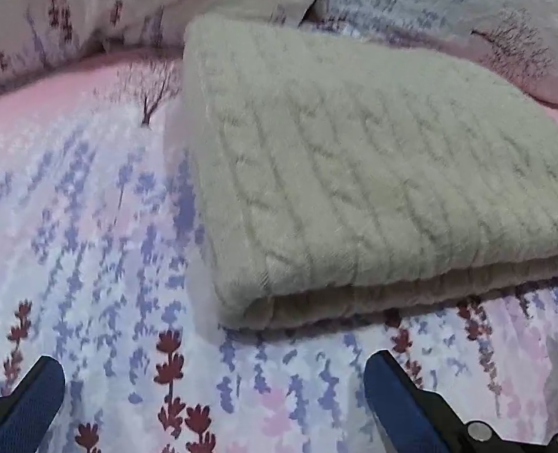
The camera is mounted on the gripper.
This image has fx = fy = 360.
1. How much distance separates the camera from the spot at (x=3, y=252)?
14 cm
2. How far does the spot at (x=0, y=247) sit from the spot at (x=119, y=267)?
7 cm
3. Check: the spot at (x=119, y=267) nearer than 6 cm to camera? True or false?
false
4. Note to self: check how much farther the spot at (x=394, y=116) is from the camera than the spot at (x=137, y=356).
3 cm
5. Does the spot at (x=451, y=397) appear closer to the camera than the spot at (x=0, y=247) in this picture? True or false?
true
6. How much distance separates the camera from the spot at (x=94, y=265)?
14 cm
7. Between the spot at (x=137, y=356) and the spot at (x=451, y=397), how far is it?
12 cm
